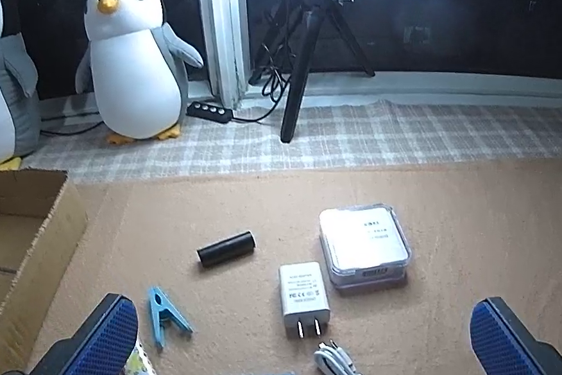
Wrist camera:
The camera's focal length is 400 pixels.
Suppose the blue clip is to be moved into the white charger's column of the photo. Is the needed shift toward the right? yes
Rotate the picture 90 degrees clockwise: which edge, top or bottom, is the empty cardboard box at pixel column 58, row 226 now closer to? top
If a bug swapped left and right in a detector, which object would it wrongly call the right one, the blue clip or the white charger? the blue clip
